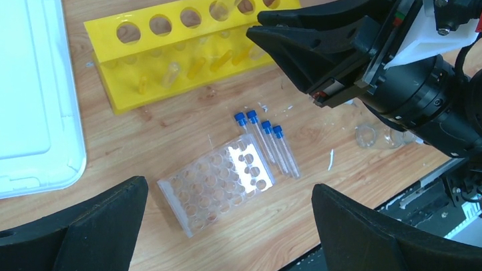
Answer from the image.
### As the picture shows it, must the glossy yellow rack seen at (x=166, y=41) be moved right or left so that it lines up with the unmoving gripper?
right

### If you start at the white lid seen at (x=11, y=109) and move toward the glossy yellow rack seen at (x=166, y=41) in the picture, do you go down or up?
up

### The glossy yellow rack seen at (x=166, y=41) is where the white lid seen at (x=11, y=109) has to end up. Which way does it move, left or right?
right

